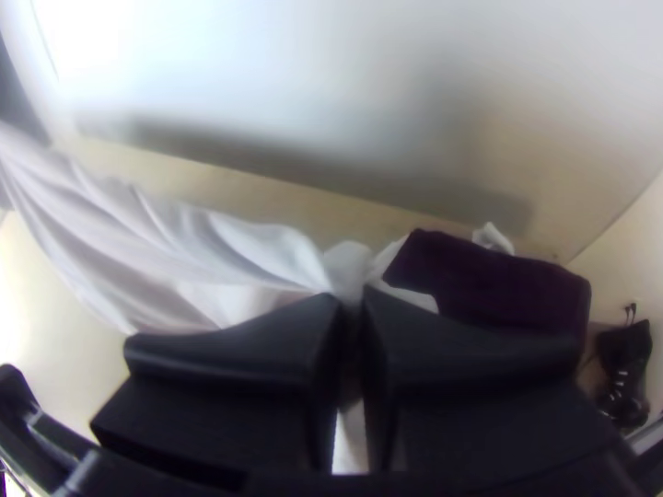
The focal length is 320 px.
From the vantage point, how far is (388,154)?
64.3 cm

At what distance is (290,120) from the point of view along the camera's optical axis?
0.634 meters

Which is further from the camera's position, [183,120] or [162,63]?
[183,120]

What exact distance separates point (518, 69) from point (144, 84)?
84.7cm

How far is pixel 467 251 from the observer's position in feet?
1.220

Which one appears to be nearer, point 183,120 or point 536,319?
point 536,319

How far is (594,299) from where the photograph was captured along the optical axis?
627 millimetres

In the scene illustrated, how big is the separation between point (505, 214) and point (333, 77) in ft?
1.711

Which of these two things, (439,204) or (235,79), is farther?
(439,204)

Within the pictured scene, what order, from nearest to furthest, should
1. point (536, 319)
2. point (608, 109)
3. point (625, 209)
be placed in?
point (536, 319), point (608, 109), point (625, 209)

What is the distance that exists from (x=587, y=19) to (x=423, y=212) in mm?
592

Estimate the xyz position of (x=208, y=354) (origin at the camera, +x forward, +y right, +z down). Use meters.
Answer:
(0.042, -0.018, 0.016)

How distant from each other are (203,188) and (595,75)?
0.698 metres

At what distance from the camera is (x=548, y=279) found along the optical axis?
0.328m

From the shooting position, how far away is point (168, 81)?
2.004 ft

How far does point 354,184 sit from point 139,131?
2.288 ft

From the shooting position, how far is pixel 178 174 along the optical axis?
51.6 cm

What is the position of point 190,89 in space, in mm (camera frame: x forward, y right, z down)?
(623, -342, -361)

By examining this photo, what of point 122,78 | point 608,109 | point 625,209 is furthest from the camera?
point 122,78

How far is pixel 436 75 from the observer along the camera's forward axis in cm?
44.7

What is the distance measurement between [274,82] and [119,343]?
1.759 feet

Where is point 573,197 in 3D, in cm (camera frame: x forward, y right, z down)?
(56.6, 55.4, -10.2)

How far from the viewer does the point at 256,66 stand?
0.529m
